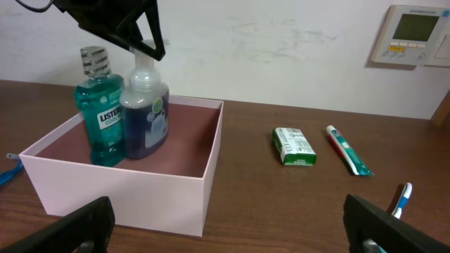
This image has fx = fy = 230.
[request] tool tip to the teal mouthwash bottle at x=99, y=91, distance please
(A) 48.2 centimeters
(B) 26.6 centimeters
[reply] B
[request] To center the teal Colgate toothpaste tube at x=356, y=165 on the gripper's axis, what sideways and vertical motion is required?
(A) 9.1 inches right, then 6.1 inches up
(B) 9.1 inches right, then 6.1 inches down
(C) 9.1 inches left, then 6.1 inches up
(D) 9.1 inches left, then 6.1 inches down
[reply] B
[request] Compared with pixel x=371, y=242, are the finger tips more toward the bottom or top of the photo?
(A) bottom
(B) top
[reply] B
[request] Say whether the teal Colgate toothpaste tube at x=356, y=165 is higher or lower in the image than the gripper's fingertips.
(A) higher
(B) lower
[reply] A
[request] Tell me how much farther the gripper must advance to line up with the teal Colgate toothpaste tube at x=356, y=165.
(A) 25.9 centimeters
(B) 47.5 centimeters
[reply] A
